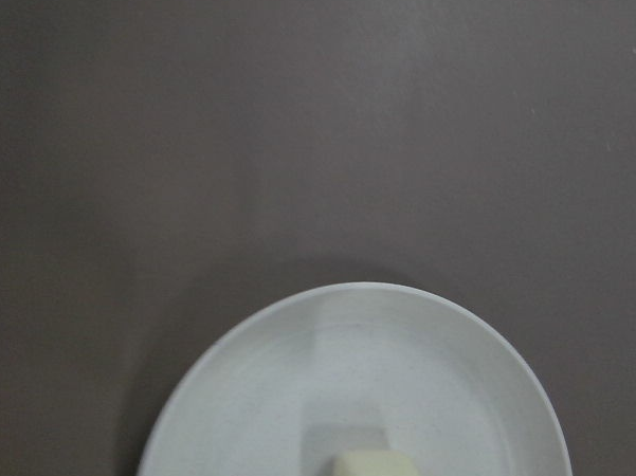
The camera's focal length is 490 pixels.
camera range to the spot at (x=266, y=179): 9.5 inches
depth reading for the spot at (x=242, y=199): 9.3 inches
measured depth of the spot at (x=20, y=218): 8.4 inches
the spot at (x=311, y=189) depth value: 9.6 inches
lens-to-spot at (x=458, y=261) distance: 10.1 inches
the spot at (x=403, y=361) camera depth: 9.5 inches
